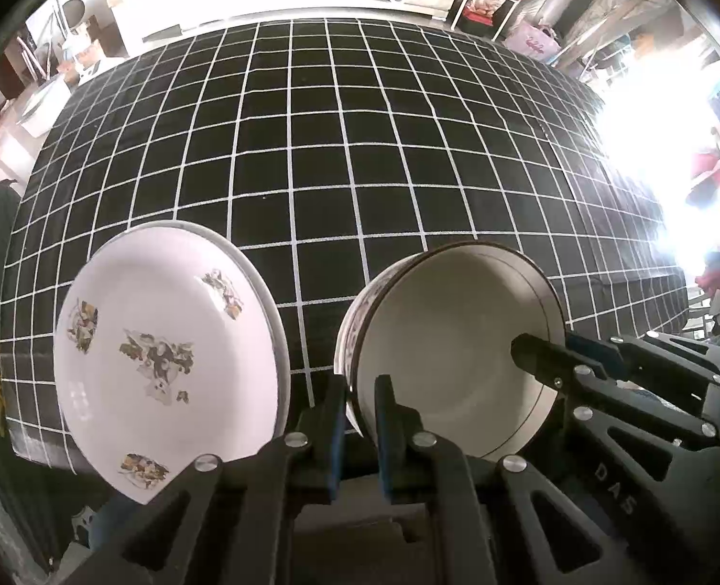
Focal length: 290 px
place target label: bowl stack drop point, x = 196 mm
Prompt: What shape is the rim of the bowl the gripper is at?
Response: The rim is round.

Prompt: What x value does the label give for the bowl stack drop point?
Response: The label gives x = 196 mm.

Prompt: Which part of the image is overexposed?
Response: the upper right side

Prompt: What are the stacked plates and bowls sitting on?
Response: a black cloth with white grid lines

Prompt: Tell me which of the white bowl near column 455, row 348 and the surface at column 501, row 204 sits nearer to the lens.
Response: the white bowl near column 455, row 348

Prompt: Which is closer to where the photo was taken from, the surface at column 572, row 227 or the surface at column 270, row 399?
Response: the surface at column 270, row 399

